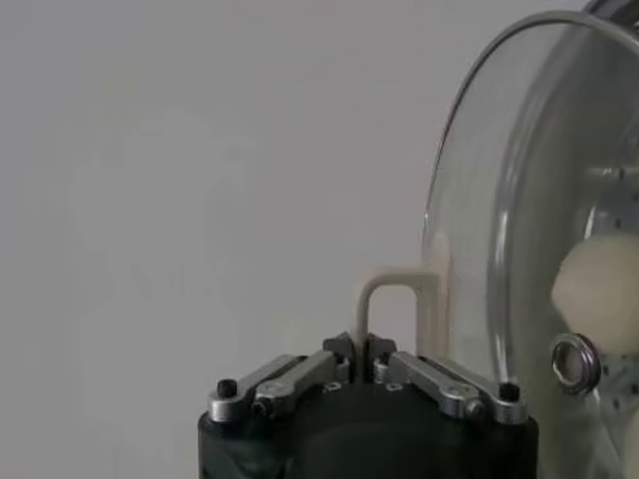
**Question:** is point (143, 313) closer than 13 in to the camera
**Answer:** no

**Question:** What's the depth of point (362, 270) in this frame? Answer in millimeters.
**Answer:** approx. 530 mm

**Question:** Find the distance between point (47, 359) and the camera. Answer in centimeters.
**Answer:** approx. 53.9 cm

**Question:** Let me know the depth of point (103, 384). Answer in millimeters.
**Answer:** approx. 538 mm

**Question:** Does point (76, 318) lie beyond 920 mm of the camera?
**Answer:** no

